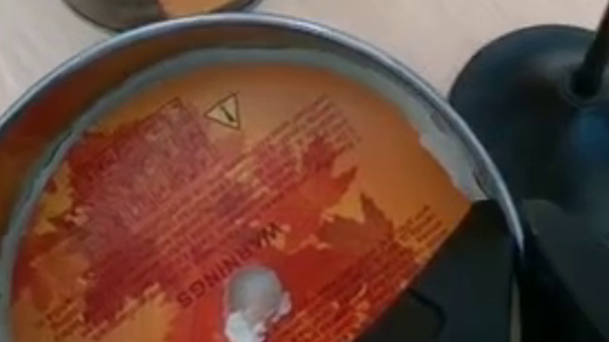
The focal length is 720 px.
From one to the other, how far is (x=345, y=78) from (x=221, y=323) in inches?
1.67

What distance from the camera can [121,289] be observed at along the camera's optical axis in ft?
0.400

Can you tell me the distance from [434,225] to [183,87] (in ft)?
0.151

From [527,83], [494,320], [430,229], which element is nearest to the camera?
[494,320]

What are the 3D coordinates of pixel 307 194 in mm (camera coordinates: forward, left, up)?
(115, -1, -3)

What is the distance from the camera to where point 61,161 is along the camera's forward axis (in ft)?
0.412

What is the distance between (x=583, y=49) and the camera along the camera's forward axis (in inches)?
7.62

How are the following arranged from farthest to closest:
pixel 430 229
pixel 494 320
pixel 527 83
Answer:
1. pixel 527 83
2. pixel 430 229
3. pixel 494 320

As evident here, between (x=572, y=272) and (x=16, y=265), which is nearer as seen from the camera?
(x=572, y=272)

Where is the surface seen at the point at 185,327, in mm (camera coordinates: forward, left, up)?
(119, 18, -24)

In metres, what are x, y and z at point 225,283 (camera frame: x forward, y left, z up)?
(0.118, 0.012, -0.017)

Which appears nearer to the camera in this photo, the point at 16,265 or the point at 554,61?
the point at 16,265

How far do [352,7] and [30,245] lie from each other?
0.424 feet

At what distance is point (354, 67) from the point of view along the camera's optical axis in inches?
4.46

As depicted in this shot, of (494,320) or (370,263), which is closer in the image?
(494,320)

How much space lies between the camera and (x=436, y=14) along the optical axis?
0.718 feet

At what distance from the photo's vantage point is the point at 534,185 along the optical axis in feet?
0.601

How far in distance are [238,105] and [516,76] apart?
0.102 meters

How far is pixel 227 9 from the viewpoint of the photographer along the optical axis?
0.716 ft

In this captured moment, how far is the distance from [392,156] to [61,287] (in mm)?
57

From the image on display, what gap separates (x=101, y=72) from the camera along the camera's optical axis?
0.119 m

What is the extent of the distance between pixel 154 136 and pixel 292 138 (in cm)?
2.3

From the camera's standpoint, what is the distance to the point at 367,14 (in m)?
0.221
